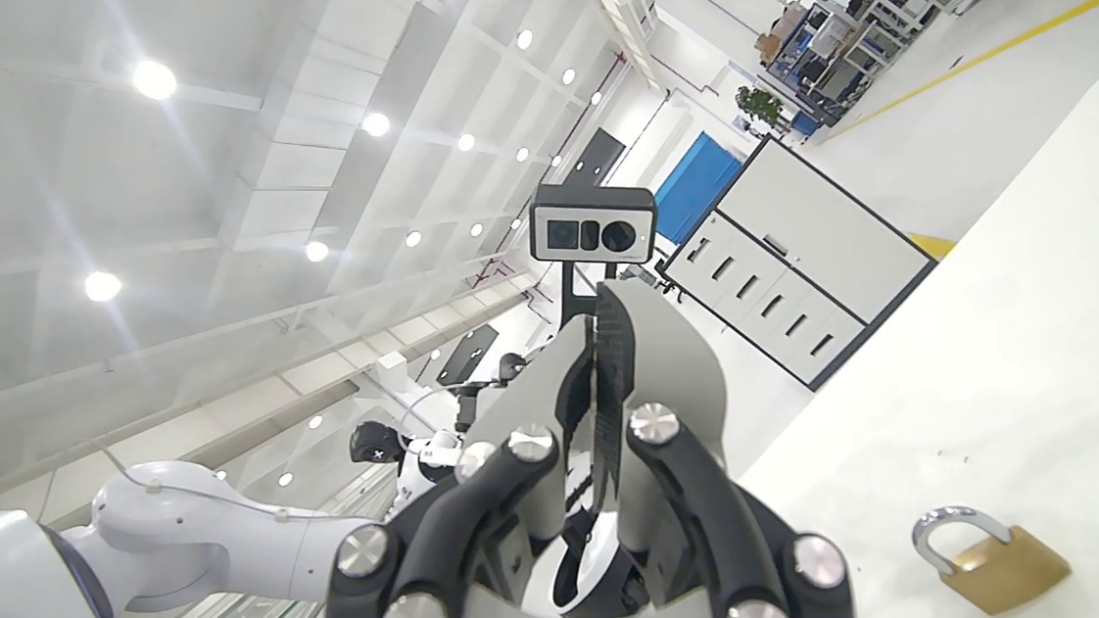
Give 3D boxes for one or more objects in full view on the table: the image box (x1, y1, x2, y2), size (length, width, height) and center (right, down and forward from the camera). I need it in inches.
- brass padlock: [912, 506, 1071, 615], [1.6, 0.4, 1.2], [8.2, 4.7, 7.5] in

